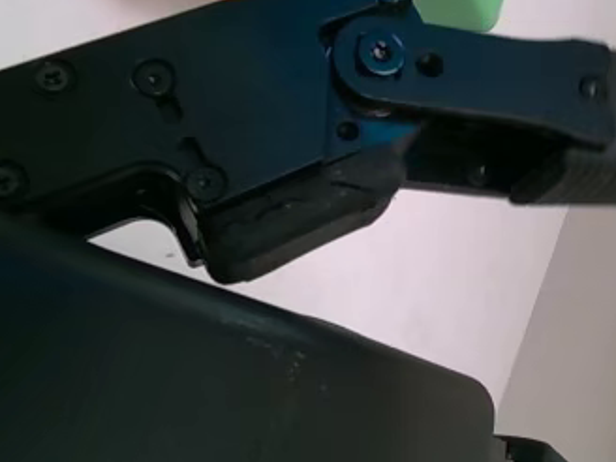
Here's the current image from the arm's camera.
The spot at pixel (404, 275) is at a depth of 0.511 m.
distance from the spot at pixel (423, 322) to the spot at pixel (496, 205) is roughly 0.154 m
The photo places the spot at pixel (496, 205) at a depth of 0.642 m.
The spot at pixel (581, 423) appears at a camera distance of 0.979 m.
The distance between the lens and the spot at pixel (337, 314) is 0.448 m.
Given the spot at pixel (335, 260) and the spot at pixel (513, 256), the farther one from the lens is the spot at pixel (513, 256).
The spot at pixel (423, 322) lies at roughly 0.548 m from the camera.
